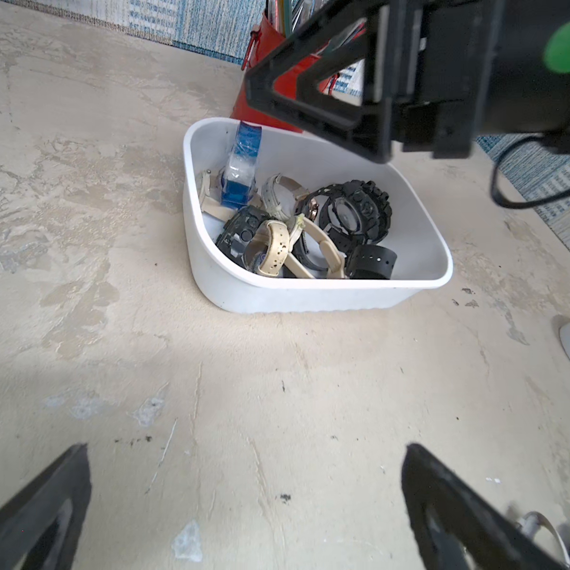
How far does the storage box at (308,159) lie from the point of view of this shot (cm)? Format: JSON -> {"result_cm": 32.4}
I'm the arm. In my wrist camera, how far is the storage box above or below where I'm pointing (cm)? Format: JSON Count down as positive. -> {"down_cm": -4.1}
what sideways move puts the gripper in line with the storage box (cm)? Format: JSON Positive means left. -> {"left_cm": -6.2}
